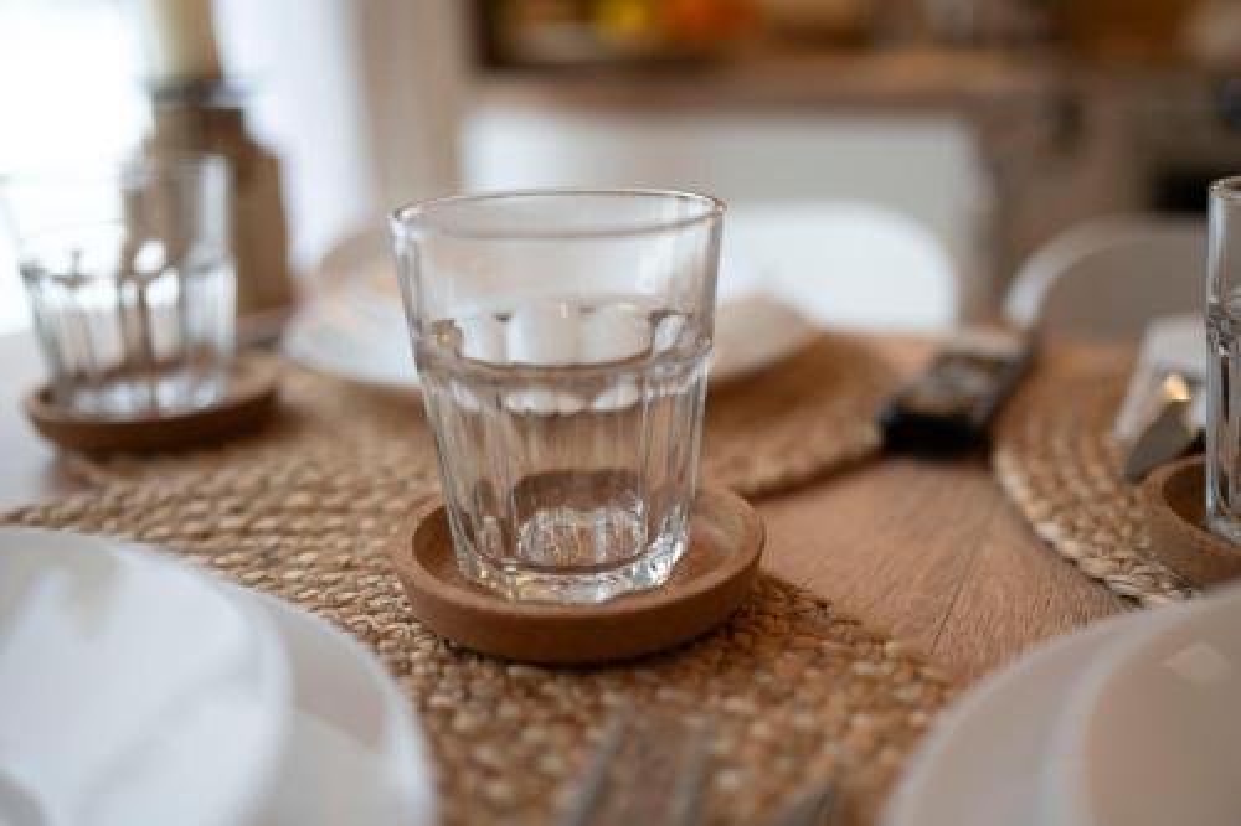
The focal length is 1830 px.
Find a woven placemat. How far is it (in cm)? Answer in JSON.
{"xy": [733, 447], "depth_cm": 68.9}
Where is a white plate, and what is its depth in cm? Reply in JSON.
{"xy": [383, 341], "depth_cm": 76.3}
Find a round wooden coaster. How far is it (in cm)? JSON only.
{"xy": [584, 623], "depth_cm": 49.7}
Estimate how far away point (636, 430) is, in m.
0.542
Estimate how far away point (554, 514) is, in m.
0.549
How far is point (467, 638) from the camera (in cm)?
51.1
